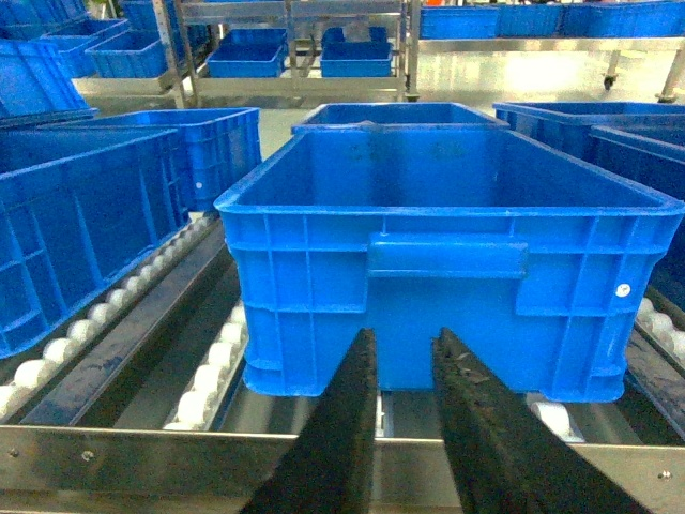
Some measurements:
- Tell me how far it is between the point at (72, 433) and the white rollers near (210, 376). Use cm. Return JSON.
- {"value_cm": 11.2}
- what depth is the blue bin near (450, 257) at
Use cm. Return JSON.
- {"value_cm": 27.3}
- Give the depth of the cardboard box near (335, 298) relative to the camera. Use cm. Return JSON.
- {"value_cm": null}
